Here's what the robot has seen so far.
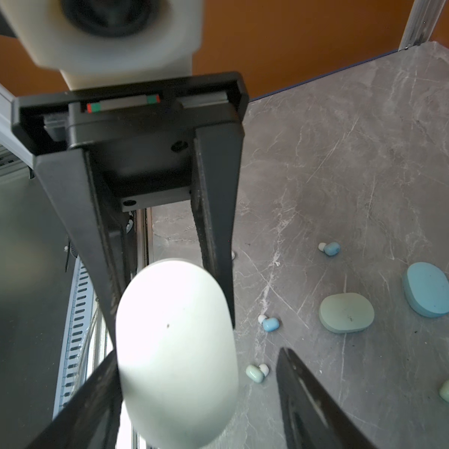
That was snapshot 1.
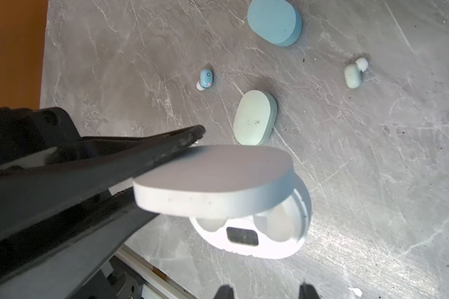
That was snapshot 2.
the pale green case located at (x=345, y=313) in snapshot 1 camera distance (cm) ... 30.1
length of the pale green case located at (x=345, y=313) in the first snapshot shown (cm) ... 6.3
